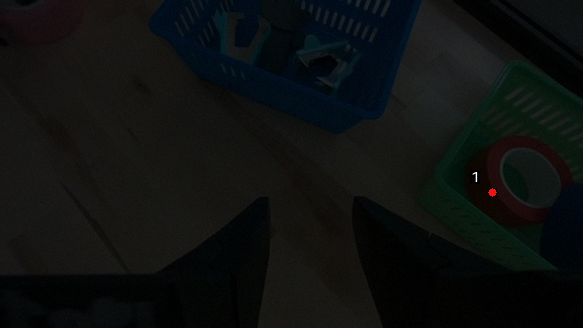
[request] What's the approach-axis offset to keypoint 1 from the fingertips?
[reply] 7.8 cm
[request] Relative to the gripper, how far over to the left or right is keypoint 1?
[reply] right by 12.2 cm
